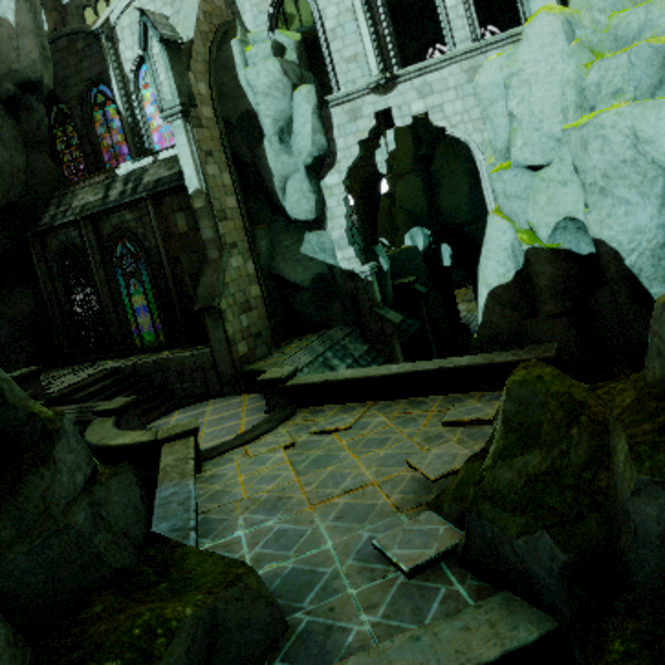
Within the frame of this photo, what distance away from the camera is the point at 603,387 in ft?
28.1

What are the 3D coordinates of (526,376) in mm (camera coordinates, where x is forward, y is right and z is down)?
(7734, 2486, 494)

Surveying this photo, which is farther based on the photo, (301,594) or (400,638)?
(301,594)

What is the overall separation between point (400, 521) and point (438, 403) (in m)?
4.98

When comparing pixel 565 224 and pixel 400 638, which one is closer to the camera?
pixel 400 638

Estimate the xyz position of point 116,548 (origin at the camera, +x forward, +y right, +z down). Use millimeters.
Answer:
(8039, -2775, 2675)

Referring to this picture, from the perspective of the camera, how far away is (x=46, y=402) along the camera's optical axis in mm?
19695

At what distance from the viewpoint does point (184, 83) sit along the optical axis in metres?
18.6

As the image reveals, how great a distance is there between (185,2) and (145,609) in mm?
20645

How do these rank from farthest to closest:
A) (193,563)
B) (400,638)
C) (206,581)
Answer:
1. (193,563)
2. (206,581)
3. (400,638)

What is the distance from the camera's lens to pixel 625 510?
241 inches

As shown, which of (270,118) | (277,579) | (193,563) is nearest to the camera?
(193,563)

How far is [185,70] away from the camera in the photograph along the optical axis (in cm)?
1879

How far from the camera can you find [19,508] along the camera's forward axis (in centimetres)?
703

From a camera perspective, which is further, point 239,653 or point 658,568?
point 239,653

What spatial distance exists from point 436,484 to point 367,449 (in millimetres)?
2542

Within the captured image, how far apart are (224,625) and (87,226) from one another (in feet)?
61.7

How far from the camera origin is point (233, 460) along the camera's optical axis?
14.1 metres

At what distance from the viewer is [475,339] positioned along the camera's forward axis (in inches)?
613

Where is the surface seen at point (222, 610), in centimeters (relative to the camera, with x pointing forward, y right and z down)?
(730, -126, 309)

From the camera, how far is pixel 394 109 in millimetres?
19947

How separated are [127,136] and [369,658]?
930 inches

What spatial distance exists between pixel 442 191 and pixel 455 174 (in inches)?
47.2
